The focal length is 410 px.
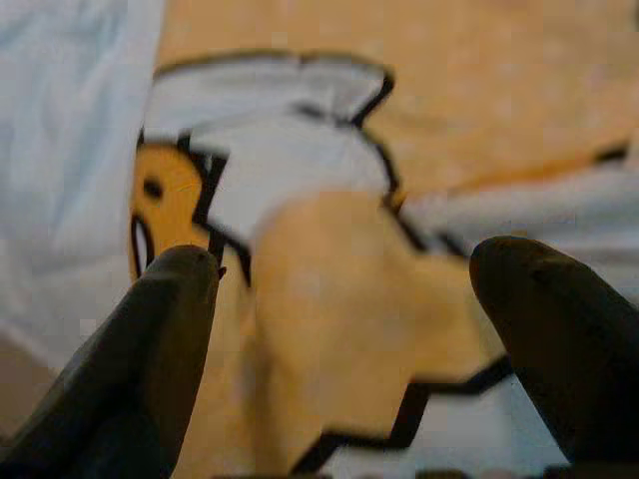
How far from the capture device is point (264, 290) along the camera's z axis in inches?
5.48

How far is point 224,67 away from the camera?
0.208 meters

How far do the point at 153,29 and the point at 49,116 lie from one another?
7.6 centimetres

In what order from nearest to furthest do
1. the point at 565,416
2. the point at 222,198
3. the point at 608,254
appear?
the point at 565,416 < the point at 608,254 < the point at 222,198

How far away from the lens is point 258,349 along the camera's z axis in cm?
13.8

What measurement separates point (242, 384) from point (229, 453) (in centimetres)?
2.3

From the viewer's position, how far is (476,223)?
0.476 ft

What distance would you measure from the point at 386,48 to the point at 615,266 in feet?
0.521

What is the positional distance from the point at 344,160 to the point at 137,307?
0.441 ft

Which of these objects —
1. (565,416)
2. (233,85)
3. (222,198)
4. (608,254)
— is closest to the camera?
(565,416)

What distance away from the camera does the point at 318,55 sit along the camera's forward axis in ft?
0.709

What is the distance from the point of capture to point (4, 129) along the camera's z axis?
20.7cm

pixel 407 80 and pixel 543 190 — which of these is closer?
pixel 543 190

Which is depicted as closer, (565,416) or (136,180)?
(565,416)

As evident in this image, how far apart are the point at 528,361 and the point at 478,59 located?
19.1 centimetres

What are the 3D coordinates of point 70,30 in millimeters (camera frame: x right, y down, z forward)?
(-141, -116, 227)

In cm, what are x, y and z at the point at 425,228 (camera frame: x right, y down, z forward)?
(3.9, -0.3, 14.8)

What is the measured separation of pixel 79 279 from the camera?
198 millimetres

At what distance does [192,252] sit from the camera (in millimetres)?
92

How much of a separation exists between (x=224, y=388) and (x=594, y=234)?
13.6 cm

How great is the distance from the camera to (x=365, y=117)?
0.200m

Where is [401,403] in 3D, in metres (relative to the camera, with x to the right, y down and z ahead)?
(0.024, 0.049, 0.118)
